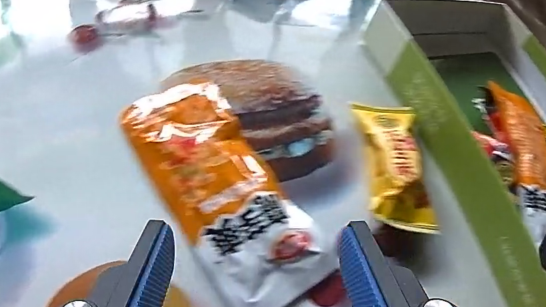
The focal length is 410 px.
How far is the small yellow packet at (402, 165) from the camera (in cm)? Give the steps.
Physical size ≈ 2.8 cm
Edges: (367, 173), (422, 162)
Apparent size = √((422 − 367)² + (173 − 162)²) = 56 px
Depth = focal length × physical size / apparent size = 410 × 2.8 / 56 = 20.5 cm
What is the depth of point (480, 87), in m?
0.27
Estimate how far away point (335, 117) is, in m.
0.23
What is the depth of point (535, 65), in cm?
27.4
